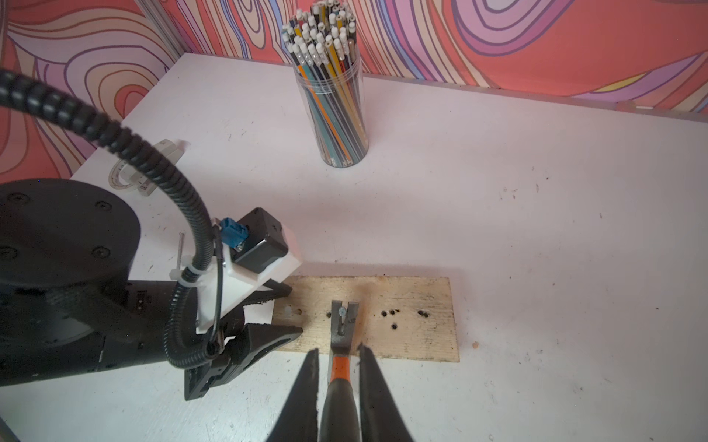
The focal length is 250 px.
Tell which is farther away: the spot at x=614, y=73 or the spot at x=507, y=244.
=> Comparing the spot at x=614, y=73 with the spot at x=507, y=244, the object at greater depth is the spot at x=614, y=73.
The spot at x=67, y=234 is how far from the camera? I need it in centimetres. A rough figure will do.
=> Seen from the camera, the spot at x=67, y=234 lies at a depth of 12 cm.
Quick one: the spot at x=181, y=178 nearer the lens than the spot at x=360, y=230?
=> Yes.
How much farther into the scene does the spot at x=166, y=128 lie than the spot at x=524, y=82? I need it in centimetres. A rough figure will do.
=> The spot at x=166, y=128 sits deeper in the scene than the spot at x=524, y=82, by 11 cm.
distance the spot at x=166, y=128 and the spot at x=614, y=73
I need it in centimetres. A rough figure will do.
=> The distance from the spot at x=166, y=128 to the spot at x=614, y=73 is 80 cm.
Tell me how far it is between the spot at x=360, y=230 and the spot at x=507, y=244. I need it in centimetres. A rough figure will do.
=> Measured in 3D, the distance from the spot at x=360, y=230 to the spot at x=507, y=244 is 19 cm.
